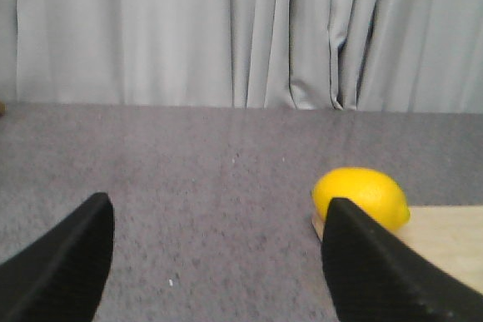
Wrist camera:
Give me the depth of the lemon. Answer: approximately 37.7 centimeters
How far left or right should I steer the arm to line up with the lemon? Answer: 13.7 centimeters to the right
